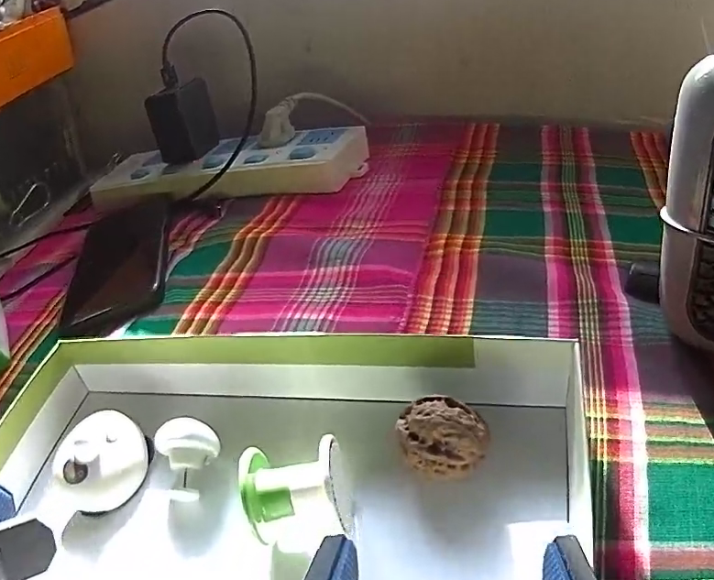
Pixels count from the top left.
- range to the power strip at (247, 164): 425 mm
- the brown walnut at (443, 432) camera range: 177 mm
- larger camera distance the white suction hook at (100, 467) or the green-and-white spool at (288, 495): The white suction hook
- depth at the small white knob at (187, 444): 203 mm
